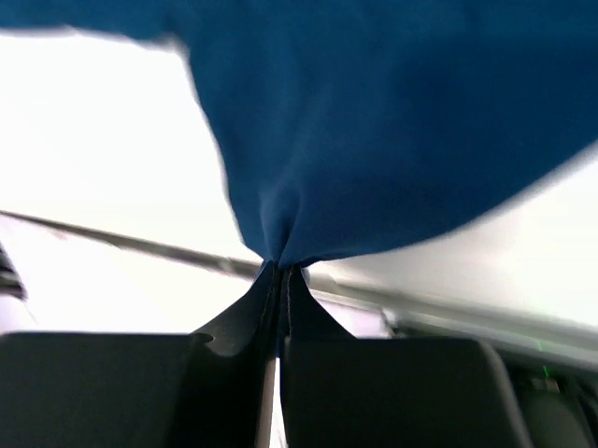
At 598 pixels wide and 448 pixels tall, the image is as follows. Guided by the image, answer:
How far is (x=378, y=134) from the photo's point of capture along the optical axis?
184 mm

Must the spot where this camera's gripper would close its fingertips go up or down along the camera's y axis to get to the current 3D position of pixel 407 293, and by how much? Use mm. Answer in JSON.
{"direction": "down", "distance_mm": 25}

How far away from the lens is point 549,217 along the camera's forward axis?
0.594ft

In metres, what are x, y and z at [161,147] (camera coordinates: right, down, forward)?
(-0.089, -0.053, 0.235)

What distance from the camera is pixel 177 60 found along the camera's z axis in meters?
0.197

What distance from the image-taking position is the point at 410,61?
0.527ft

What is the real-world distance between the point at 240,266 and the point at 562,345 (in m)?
0.216

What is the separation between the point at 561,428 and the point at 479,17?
0.219 m

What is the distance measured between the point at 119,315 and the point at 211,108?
25.8cm

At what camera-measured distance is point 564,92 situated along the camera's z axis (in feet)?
0.493

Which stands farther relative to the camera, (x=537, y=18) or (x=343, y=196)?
(x=343, y=196)

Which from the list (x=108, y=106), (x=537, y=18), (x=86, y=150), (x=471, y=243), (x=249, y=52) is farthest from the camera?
(x=86, y=150)

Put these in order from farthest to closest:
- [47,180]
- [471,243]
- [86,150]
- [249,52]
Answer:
[47,180], [86,150], [471,243], [249,52]

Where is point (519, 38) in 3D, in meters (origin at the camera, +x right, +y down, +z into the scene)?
(0.089, -0.077, 0.145)

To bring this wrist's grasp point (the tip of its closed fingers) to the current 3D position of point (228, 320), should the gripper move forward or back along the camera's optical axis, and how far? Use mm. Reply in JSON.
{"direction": "back", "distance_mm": 63}

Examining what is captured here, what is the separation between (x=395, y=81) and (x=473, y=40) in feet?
0.113

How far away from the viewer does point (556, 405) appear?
0.214m

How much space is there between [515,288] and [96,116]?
0.922 ft

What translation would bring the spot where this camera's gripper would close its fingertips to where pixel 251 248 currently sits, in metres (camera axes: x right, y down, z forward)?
(-0.026, -0.003, 0.103)

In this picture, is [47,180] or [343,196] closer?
[343,196]

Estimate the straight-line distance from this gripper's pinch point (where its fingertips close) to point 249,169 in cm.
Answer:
9.0

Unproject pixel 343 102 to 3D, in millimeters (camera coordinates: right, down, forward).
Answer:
(22, -63, 180)

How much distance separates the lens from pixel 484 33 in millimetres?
147

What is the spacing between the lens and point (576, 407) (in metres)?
0.213

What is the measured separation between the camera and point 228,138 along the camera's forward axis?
0.211m

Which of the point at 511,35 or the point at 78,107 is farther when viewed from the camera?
the point at 78,107

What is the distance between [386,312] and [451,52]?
0.539 ft
